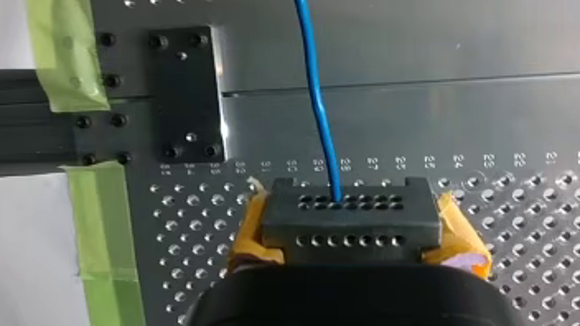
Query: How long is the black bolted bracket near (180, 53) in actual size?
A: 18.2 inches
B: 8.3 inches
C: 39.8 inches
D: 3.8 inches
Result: D: 3.8 inches
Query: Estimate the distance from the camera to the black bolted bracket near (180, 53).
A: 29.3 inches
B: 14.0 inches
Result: B: 14.0 inches
